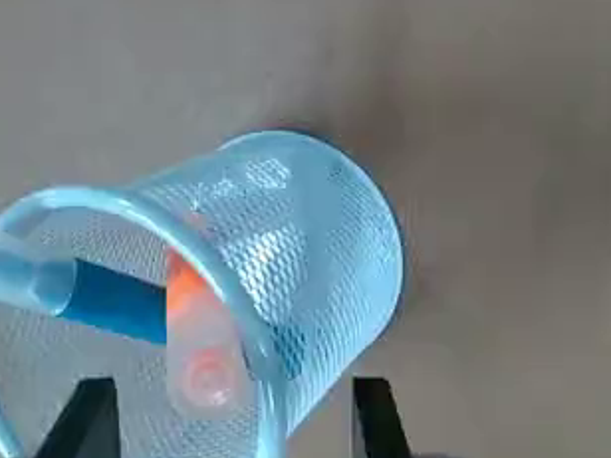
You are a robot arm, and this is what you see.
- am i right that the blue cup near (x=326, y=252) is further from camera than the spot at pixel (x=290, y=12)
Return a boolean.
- False
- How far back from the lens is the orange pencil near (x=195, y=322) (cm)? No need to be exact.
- I'd say 16 centimeters.
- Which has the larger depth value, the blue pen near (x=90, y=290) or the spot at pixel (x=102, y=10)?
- The spot at pixel (x=102, y=10) is further away.
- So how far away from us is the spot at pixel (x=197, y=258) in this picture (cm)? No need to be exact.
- Close to 16 centimeters.
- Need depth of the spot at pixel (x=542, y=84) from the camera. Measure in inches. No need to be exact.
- Close to 8 inches.
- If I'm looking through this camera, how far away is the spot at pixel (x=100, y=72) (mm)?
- Its depth is about 268 millimeters.
